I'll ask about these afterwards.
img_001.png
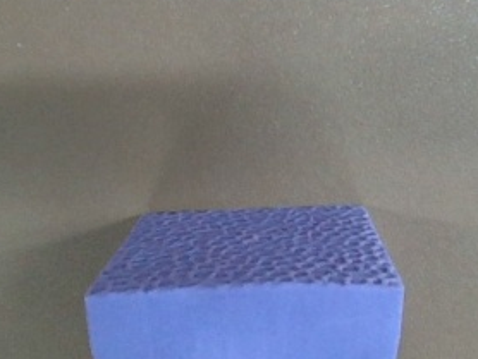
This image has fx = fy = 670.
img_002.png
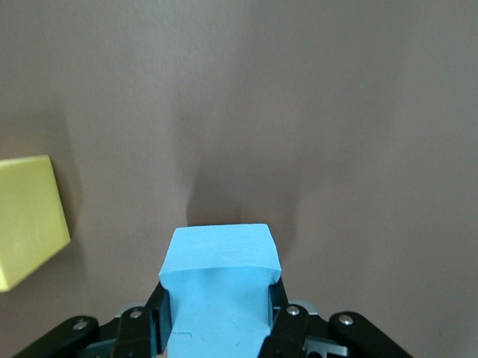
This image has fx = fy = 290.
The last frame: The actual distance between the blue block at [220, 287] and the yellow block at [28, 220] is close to twelve centimetres.
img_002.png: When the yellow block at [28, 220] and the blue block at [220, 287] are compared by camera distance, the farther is the yellow block.
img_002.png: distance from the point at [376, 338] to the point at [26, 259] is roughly eighteen centimetres
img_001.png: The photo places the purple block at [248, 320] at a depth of thirteen centimetres.
